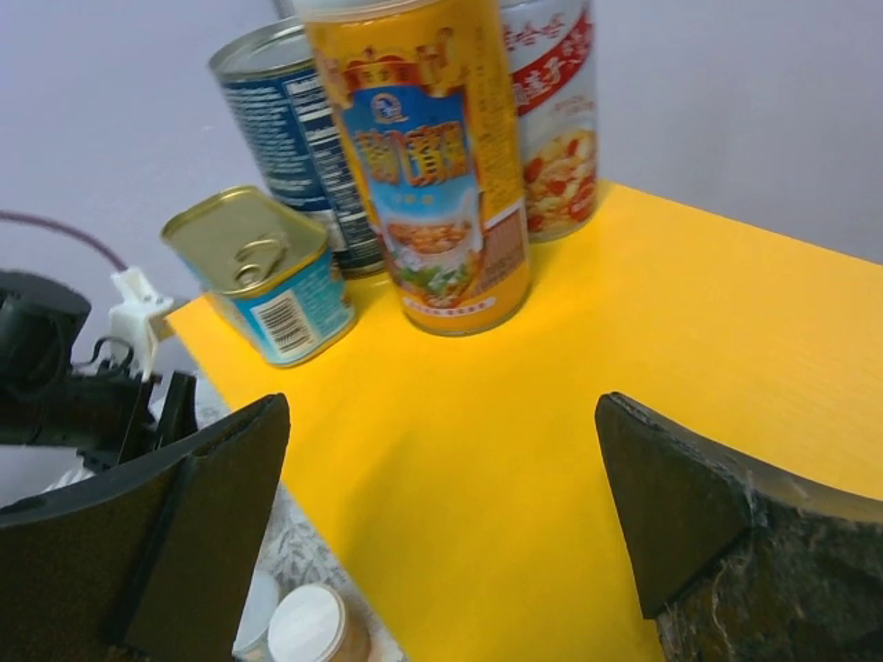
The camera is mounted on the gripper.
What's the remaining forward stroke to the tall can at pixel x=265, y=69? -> Roughly 14.3 cm
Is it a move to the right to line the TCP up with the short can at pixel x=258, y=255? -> No
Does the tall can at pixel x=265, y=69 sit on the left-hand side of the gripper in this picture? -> Yes
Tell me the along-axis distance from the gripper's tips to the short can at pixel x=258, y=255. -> Roughly 9.9 cm
